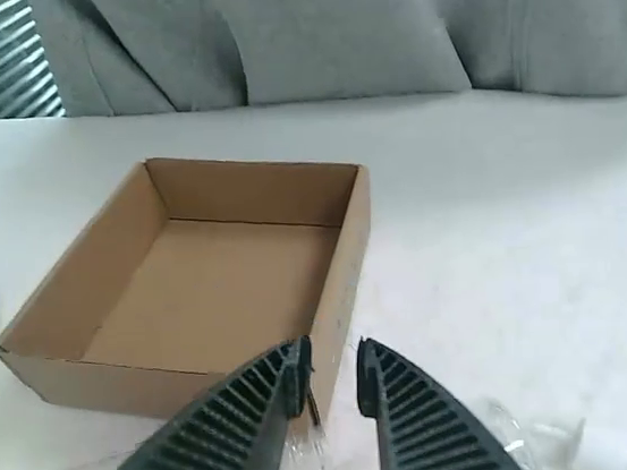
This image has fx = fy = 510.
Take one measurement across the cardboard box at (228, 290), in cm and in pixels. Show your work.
Actual span ≈ 17.4 cm
Edges: (41, 284), (353, 294)
Apparent span = √((353 − 41)² + (294 − 284)²) = 312 px
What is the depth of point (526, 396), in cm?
25.9
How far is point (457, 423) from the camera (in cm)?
9.6
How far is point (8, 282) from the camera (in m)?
0.375
